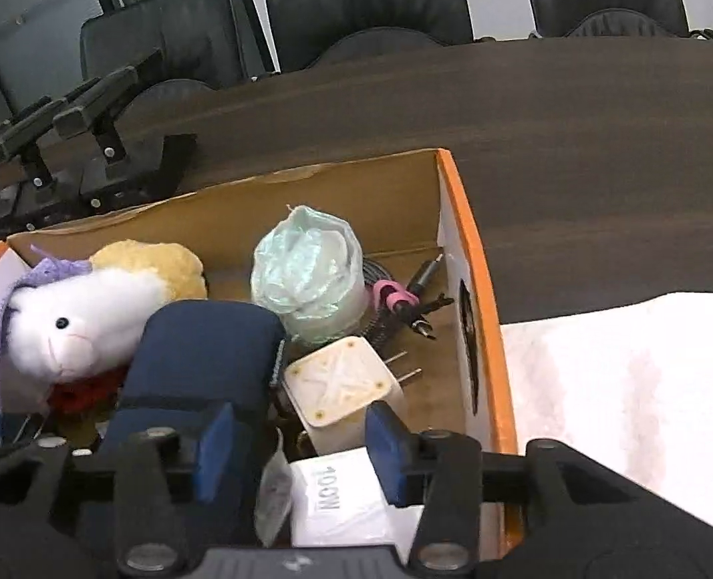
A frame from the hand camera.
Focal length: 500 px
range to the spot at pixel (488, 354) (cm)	15.1
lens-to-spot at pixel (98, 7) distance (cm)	231.0
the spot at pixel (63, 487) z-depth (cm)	7.2
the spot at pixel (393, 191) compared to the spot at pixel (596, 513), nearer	spot at pixel (596, 513)
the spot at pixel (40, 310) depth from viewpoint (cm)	19.7
